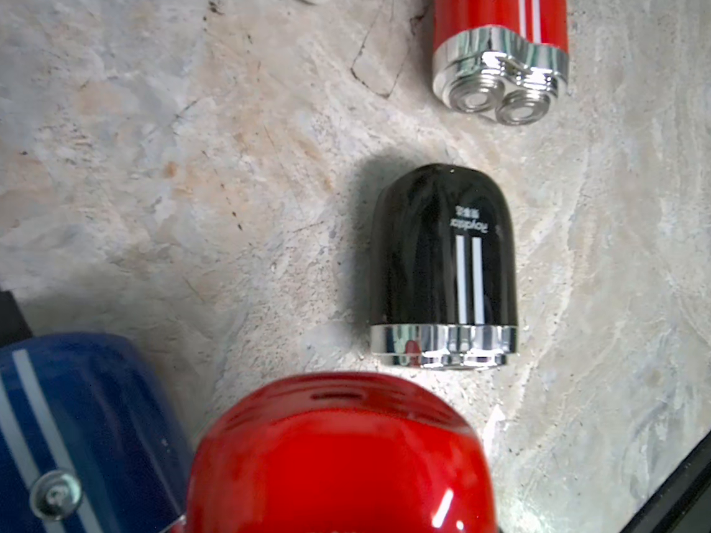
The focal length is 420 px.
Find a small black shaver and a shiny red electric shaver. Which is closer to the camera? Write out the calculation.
Small black shaver: pixel (442, 259), depth ≈ 13.7 cm
Shiny red electric shaver: pixel (337, 478), depth ≈ 5.9 cm
Depths: 5.9 < 13.7
Closer: shiny red electric shaver
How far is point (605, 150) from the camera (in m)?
0.214
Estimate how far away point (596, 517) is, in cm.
20.0
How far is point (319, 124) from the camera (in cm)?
15.8
